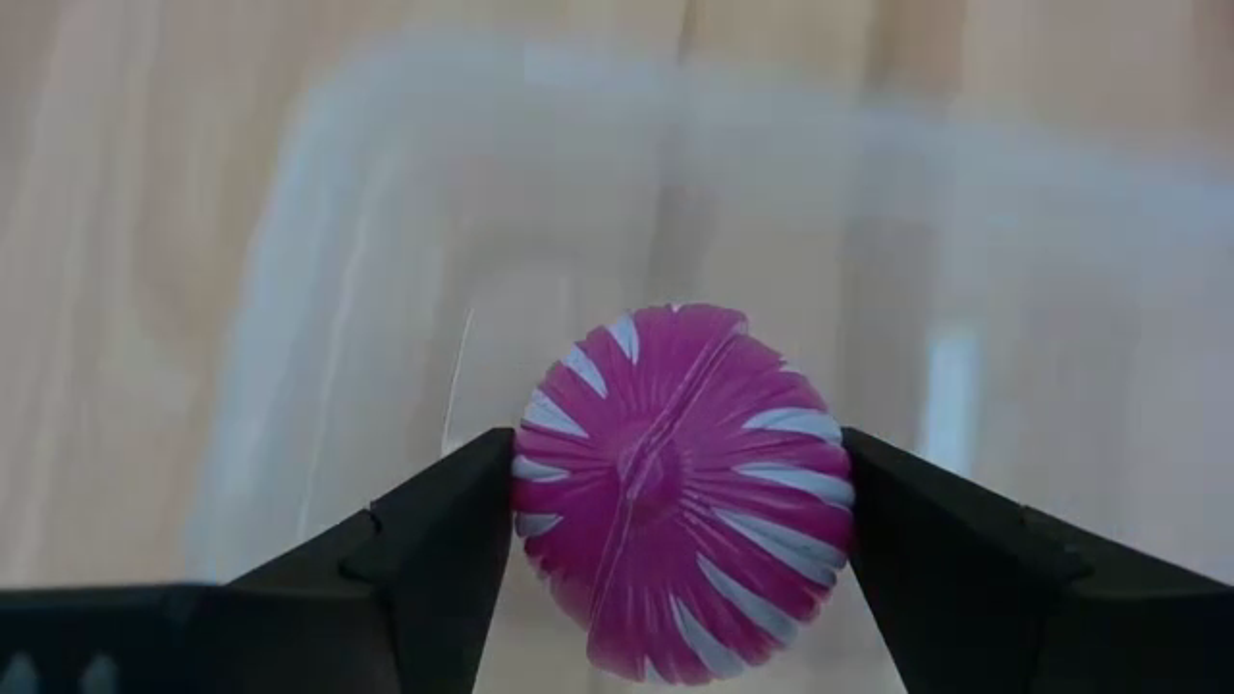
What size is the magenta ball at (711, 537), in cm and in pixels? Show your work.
Real span ≈ 5.2 cm
Edges: (589, 335), (778, 648)
Span in the image = √((778 - 589)² + (648 - 335)²) = 366 px
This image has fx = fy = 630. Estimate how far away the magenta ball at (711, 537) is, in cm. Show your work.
Depth = focal length · real span / span in the image = 630 · 5.2 / 366 = 9.0 cm
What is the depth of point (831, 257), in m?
0.148
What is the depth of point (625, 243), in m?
0.143
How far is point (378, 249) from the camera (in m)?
0.138
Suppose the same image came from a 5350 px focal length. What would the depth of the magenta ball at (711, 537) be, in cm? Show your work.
Depth = focal length · real span / span in the image = 5350 · 5.2 / 366 = 76.0 cm
